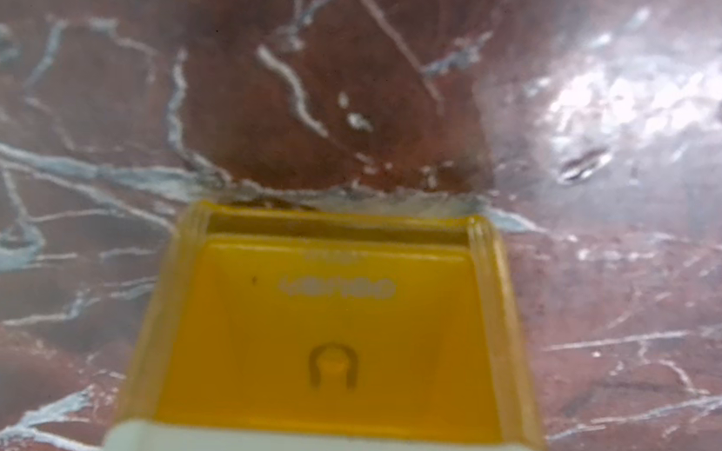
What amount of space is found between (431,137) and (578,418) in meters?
0.079

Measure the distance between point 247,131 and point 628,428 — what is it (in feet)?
0.340

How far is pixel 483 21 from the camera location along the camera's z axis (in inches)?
2.70

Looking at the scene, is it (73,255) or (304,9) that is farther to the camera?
(73,255)

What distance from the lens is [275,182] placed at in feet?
0.282

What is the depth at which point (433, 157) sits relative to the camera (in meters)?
0.082

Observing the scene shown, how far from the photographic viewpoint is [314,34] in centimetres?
7.0

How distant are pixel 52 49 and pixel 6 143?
0.019m

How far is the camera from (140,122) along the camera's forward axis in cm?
7.9

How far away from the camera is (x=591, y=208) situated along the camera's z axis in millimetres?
88

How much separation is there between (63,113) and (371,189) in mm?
45

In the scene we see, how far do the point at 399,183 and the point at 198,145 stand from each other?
2.9cm

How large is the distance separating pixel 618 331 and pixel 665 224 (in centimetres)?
2.5

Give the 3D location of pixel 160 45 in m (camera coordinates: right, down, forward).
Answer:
(-0.025, -0.021, 0.071)

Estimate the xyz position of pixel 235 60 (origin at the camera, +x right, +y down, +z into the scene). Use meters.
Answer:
(-0.016, -0.020, 0.072)

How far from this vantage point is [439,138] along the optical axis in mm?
80

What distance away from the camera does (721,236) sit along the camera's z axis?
92 mm

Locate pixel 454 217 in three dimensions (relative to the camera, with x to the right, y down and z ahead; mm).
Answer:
(14, -1, 90)

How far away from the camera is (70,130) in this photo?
0.261 ft
